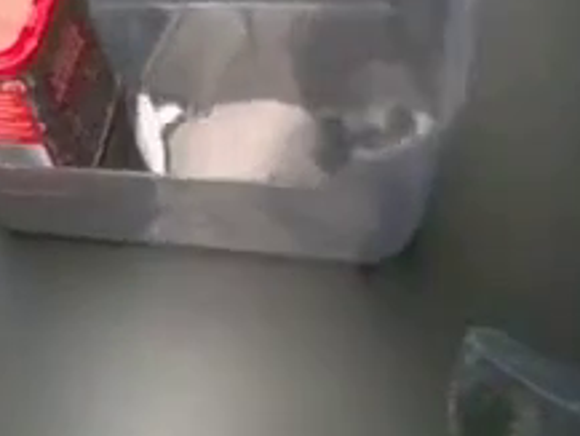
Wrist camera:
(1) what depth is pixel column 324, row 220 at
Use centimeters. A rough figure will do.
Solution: 30 cm
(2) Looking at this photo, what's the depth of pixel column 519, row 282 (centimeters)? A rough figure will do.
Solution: 33 cm
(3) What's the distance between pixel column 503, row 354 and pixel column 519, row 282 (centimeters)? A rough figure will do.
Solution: 23 cm
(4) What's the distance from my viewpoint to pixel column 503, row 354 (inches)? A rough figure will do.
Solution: 4 in
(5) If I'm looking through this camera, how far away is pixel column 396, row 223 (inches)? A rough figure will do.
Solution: 12 in
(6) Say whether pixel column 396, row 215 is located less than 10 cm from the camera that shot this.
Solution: nope
